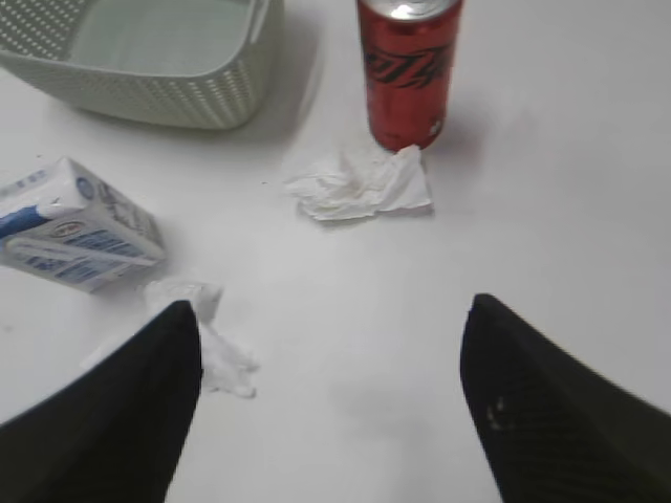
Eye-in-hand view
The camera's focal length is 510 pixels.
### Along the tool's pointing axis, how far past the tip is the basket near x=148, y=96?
25.4 centimeters.

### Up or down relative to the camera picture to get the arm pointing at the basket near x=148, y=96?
Up.

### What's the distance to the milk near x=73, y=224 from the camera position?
29.1 centimeters.

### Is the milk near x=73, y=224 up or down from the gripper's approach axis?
Down.

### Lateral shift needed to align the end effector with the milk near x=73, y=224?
Left: 14.2 centimeters.

